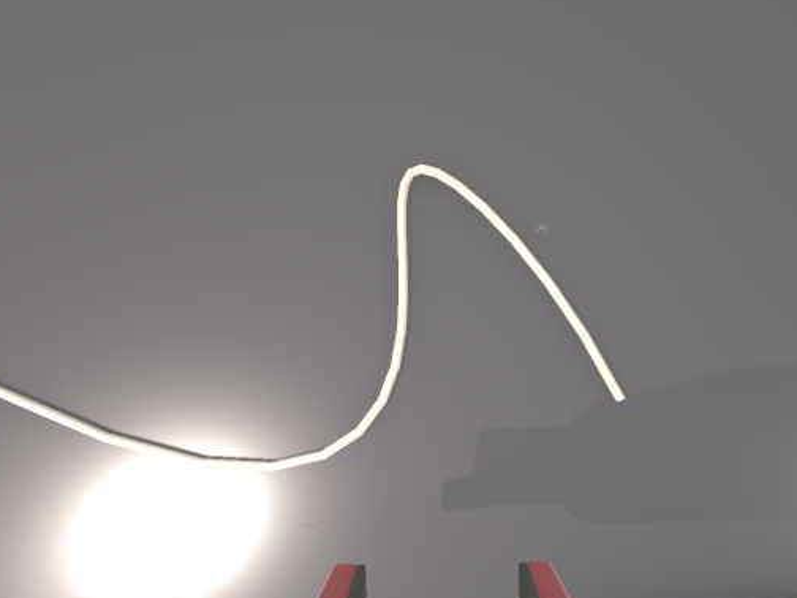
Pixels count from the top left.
The fingertips will meet pixel (x=385, y=225) after a gripper-frame move of 22 mm left, 108 mm up and 63 mm forward.
Counting only the direction the gripper points, pixel (x=603, y=429) is ahead of the jaw tips by 52 mm.
The forward distance from the fingertips along the gripper's axis to pixel (x=33, y=200) is 61 mm.
The left/right displacement of pixel (x=603, y=429) relative to the tool tip is 63 mm right.
To point right at pixel (x=33, y=200), I need to shift 156 mm left and 117 mm up.
Measured in the wrist cam image, pixel (x=603, y=429)'s vertical distance from the end effector's aim line is 30 mm up.
